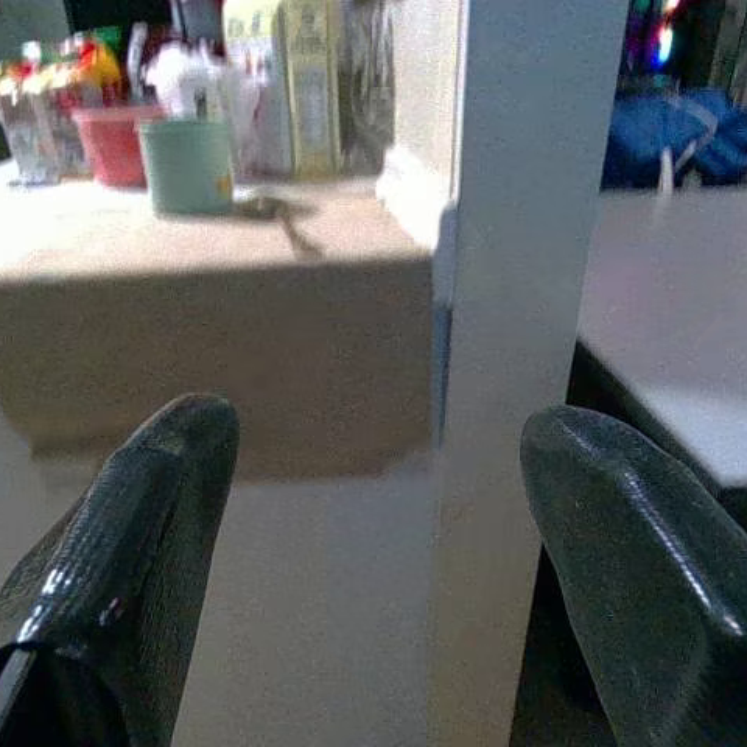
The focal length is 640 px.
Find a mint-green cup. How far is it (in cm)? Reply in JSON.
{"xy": [173, 185], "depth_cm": 52.4}
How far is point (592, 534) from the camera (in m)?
0.080
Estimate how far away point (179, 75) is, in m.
0.616
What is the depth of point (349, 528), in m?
0.526
